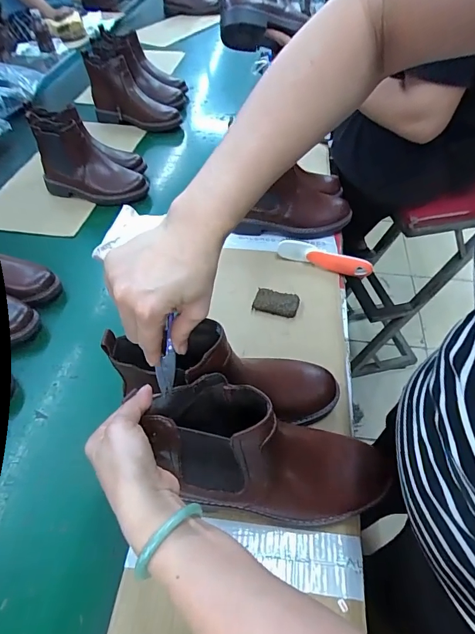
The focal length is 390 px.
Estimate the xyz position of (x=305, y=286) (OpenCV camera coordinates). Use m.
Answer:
(0.116, -0.053, 0.669)

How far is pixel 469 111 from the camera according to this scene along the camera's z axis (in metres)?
0.732

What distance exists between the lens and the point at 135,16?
5.727ft

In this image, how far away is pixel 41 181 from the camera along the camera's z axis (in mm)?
894

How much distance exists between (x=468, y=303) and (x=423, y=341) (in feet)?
0.702

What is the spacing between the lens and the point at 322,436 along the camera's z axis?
0.445 metres

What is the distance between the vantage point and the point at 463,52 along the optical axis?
276 mm

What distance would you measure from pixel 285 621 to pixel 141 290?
22.8 cm

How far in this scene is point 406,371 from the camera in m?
1.408

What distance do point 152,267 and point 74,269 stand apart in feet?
1.731

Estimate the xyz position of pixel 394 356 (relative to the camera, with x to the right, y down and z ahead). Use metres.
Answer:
(0.580, 0.144, 1.444)

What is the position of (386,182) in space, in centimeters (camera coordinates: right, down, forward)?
(33.0, -29.8, 87.2)

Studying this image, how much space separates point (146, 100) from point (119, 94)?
0.071 metres

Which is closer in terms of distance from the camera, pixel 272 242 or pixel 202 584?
pixel 202 584

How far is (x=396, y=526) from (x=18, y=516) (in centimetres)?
50.9

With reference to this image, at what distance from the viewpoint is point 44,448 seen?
1.719ft

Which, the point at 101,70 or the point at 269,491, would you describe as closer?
the point at 269,491

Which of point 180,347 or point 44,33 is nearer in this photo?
point 180,347

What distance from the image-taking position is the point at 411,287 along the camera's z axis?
1742 mm

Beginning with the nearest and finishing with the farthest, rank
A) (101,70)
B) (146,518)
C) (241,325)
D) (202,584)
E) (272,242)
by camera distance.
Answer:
(202,584)
(146,518)
(241,325)
(272,242)
(101,70)

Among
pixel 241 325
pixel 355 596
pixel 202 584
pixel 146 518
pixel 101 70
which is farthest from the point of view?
pixel 101 70

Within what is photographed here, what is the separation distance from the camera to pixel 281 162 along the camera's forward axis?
310mm

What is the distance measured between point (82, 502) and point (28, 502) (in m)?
0.068
